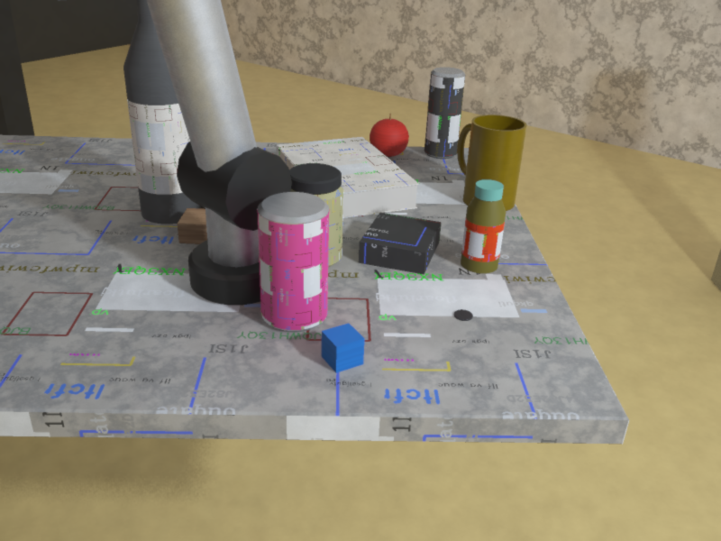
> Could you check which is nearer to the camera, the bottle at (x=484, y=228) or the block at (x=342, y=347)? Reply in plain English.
The nearer to the camera, of the bottle at (x=484, y=228) and the block at (x=342, y=347), is the block.
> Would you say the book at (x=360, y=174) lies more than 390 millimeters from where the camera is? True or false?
true
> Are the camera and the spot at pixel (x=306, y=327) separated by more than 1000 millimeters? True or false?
false
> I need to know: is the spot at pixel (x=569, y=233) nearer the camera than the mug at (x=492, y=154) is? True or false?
false
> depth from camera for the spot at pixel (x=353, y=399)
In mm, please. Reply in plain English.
The z-distance from the camera to the spot at pixel (x=353, y=399) is 604 millimeters.
